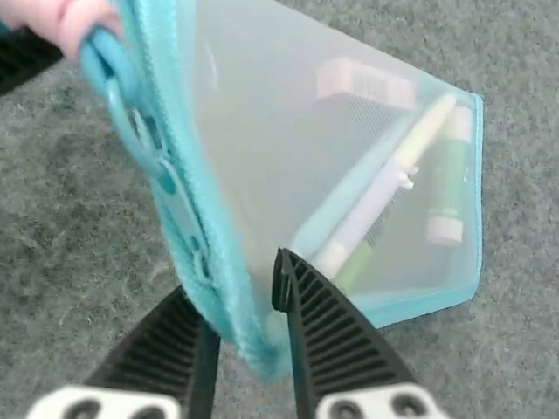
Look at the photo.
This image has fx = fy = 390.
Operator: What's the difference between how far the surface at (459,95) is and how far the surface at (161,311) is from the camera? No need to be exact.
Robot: 15cm behind.
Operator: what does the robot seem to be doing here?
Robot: Handling a zippered pouch, maybe opening or closing it
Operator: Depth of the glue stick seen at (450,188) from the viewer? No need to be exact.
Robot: I'd estimate 24cm.
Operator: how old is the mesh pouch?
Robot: Can't tell the pouch's age from this photo.
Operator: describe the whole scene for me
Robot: A translucent pouch with light blue edging and a zipper is held up over a mottled grey surface. Pen-like items, a pale block and a green-and-white tube show through its side. Dark gripper fingers reach in from the bottom, and something pink and blue is at the top left.
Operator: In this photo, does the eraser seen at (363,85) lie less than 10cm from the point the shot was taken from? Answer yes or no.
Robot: no
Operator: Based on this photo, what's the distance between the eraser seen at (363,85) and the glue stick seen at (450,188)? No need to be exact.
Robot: Roughly 8cm.
